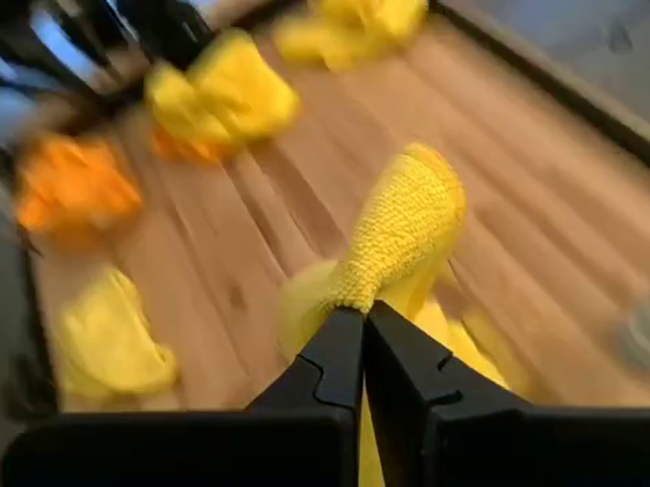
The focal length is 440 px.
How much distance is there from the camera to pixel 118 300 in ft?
1.81

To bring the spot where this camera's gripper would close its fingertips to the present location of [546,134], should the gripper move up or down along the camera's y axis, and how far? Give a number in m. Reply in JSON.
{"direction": "up", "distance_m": 0.154}

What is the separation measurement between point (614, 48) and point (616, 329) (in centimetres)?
170.6

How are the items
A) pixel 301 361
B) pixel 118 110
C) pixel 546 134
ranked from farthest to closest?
pixel 118 110 > pixel 546 134 > pixel 301 361

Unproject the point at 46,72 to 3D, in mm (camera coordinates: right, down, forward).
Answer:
(-302, -186, 471)

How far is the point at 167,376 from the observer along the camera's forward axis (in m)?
0.50

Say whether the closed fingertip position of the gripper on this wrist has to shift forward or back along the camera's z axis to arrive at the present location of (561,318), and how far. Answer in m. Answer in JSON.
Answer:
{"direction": "forward", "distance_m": 0.331}

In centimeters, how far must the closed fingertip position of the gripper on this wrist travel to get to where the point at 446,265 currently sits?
40.6

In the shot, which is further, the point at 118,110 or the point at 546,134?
the point at 118,110

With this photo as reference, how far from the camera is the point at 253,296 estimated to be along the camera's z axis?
538 mm

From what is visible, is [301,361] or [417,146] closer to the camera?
[301,361]

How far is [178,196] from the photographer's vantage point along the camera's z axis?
0.65 m

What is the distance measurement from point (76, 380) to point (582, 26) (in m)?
2.10

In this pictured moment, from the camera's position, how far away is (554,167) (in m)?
0.52

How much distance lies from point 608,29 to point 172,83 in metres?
1.82

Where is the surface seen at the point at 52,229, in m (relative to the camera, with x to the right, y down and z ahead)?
(-0.375, -0.020, 0.597)

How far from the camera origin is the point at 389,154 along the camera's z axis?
23.20 inches

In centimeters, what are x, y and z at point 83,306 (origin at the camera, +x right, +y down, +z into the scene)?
(-30.5, 7.9, 54.9)

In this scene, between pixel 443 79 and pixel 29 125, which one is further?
pixel 29 125

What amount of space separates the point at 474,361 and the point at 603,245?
199mm

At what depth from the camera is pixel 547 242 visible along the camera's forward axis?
480 millimetres

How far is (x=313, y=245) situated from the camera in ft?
1.81

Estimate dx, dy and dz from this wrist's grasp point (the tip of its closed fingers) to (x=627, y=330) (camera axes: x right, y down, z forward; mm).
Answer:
(263, 60, 284)

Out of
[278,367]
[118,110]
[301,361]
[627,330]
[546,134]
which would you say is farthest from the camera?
[118,110]

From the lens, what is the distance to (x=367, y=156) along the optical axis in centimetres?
59.7

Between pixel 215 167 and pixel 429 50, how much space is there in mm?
367

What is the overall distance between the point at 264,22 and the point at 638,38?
1607 millimetres
